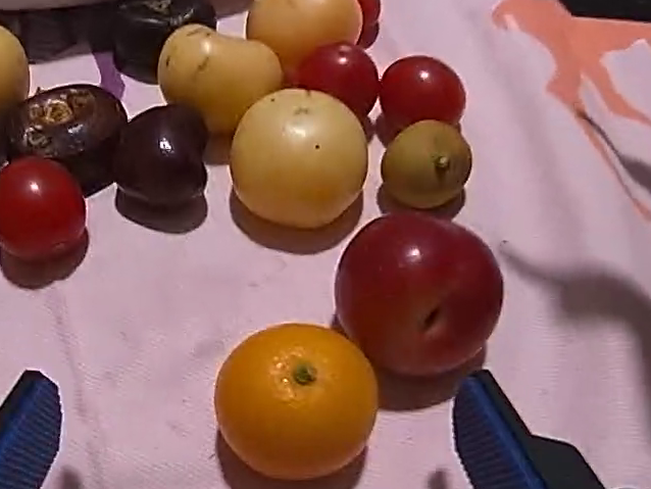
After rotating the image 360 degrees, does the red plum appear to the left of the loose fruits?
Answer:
No
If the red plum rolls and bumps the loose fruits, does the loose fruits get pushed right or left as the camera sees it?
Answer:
Left
